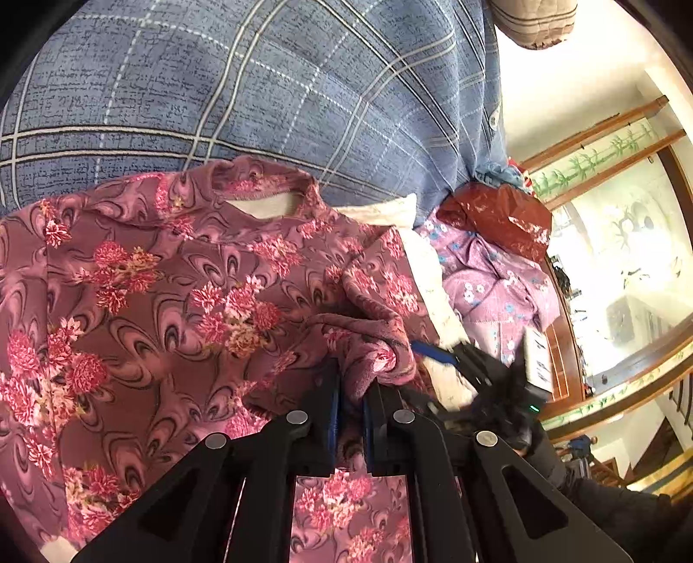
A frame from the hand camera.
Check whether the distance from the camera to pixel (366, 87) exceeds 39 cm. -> No
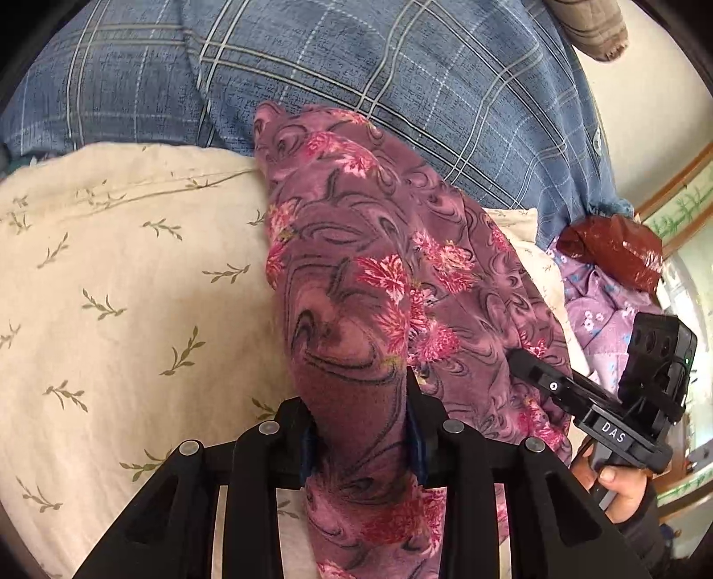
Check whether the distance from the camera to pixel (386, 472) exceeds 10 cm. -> No
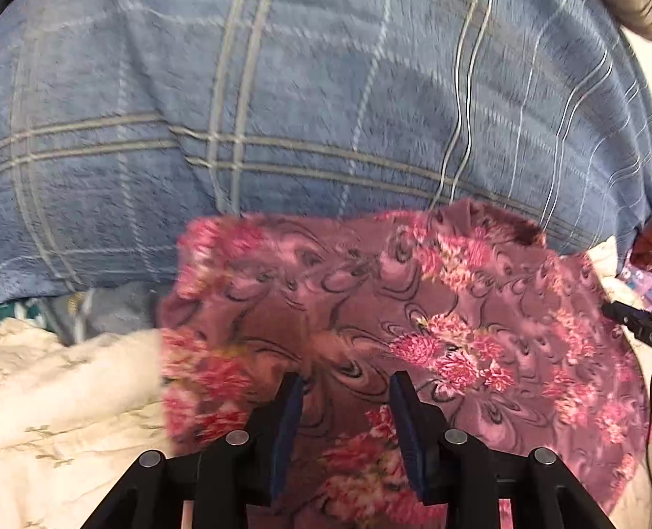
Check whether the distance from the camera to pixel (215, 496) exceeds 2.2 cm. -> Yes
